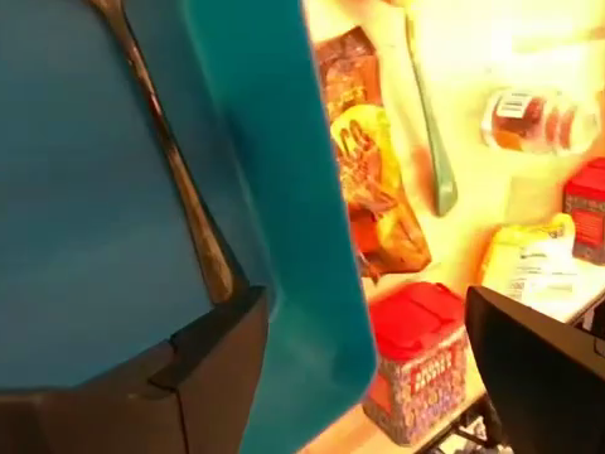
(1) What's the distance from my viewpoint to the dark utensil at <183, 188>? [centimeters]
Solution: 16.7
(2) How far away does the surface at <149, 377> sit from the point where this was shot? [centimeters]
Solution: 6.2
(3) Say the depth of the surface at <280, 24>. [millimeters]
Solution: 121
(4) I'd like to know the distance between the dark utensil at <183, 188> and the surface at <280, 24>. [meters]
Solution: 0.076
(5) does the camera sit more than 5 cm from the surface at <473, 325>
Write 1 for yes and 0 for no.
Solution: 1
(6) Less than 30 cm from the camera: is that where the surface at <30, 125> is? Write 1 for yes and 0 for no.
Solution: 1
